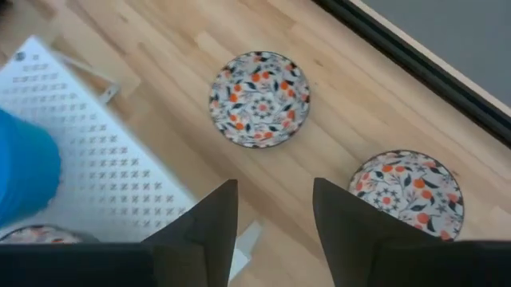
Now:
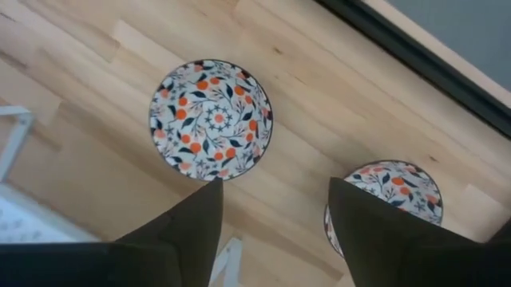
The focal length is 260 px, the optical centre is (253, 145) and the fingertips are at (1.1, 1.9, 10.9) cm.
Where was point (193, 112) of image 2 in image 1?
[243, 99]
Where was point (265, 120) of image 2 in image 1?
[303, 104]
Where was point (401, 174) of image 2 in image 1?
[422, 175]
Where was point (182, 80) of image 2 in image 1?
[242, 67]
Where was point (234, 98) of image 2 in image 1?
[278, 92]
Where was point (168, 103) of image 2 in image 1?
[227, 83]
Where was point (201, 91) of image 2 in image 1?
[253, 82]
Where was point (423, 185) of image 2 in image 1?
[443, 183]
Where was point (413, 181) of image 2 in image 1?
[433, 180]
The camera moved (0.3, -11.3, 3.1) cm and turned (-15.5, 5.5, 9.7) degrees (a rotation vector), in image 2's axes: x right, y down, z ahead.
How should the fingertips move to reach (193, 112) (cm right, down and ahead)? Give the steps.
Match in image 1: (243, 99)
Lens distortion: small
Without the rotation = (243, 99) rotated by (15.5, -5.5, -9.7) degrees = (201, 25)
Parallax in y = 25 − 112 = -87 px
Pixels from centre = 25 − 145 = -120 px
Depth = (focal length × move down − pixels from centre × move ahead) ÷ parallax = (260 × (-11.3) − (-120) × 3.1) ÷ (-87) = (-2938 − (-372)) ÷ (-87) = -2566 ÷ (-87) = 29.5 cm
Right of the camera = (x − centre x) × depth ÷ focal length = (193 − 253) × 29.5 ÷ 260 = -6.8 cm
Down from the camera = (y − centre y) × depth ÷ focal length = (112 − 145) × 29.5 ÷ 260 = -3.7 cm
Offset = (right, down, depth) − fingertips = (-6.8, -3.7, 29.5) − (1.1, 1.9, 10.9) = (-7.9, -5.6, 18.6) cm
Is that point where the fingertips would close? no
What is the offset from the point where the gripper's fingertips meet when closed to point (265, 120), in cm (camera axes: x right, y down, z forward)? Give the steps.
Match in image 1: (303, 104)
Lens distortion: small
Without the rotation = (303, 104) rotated by (15.5, -5.5, -9.7) degrees = (266, 21)
Parallax in y = 21 − 120 = -99 px
Pixels from centre = 21 − 145 = -124 px
Depth = (focal length × move down − pixels from centre × move ahead) ÷ parallax = (260 × (-11.3) − (-124) × 3.1) ÷ (-99) = (-2938 − (-384.4)) ÷ (-99) = -2553.6 ÷ (-99) = 25.8 cm
Right of the camera = (x − centre x) × depth ÷ focal length = (265 − 253) × 25.8 ÷ 260 = 1.2 cm
Down from the camera = (y − centre y) × depth ÷ focal length = (120 − 145) × 25.8 ÷ 260 = -2.5 cm
Offset = (right, down, depth) − fingertips = (1.2, -2.5, 25.8) − (1.1, 1.9, 10.9) = (0.1, -4.4, 14.9) cm
Is that point where the fingertips would close? no
